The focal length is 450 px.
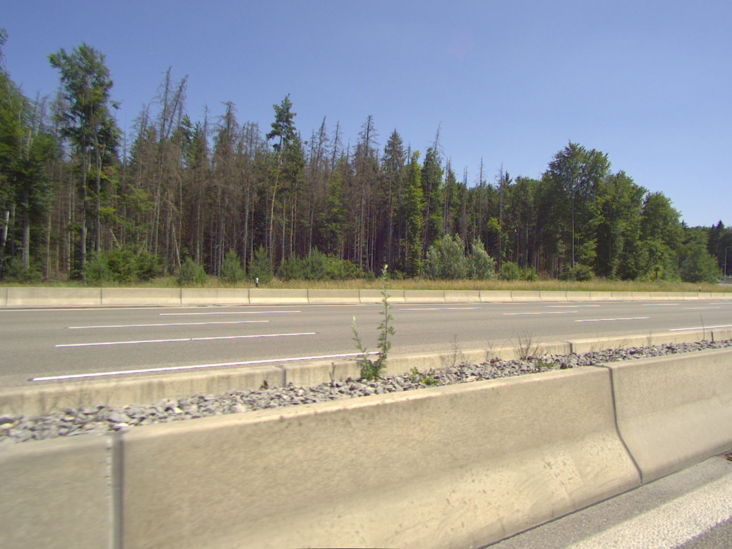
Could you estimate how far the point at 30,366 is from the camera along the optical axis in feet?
23.1

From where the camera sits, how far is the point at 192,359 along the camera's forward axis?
25.2ft

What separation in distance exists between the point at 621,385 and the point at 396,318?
1278 cm

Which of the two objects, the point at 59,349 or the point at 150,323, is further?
the point at 150,323

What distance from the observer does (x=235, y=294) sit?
23857 mm

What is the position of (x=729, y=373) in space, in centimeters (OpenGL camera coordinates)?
(378, -99, -485)

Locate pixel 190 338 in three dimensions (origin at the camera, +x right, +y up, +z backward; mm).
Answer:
(-4051, -1421, -10227)

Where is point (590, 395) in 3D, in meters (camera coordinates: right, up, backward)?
(1.71, -0.89, -3.50)

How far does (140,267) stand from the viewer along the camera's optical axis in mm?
41789

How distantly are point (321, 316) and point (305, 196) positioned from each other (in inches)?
2486

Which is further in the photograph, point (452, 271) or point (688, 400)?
point (452, 271)

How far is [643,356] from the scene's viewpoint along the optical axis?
461 centimetres

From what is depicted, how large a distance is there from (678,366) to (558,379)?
1.88 metres

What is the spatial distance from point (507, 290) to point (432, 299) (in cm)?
837

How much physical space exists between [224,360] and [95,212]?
45469mm

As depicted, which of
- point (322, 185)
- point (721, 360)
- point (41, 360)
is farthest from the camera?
point (322, 185)

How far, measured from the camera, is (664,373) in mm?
4179

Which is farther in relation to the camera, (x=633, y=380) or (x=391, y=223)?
(x=391, y=223)

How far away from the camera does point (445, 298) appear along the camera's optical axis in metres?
31.6

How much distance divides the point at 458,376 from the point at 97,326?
38.2 feet

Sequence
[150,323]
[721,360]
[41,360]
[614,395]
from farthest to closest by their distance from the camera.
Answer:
[150,323]
[41,360]
[721,360]
[614,395]

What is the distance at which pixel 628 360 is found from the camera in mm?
3960

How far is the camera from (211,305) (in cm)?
2054
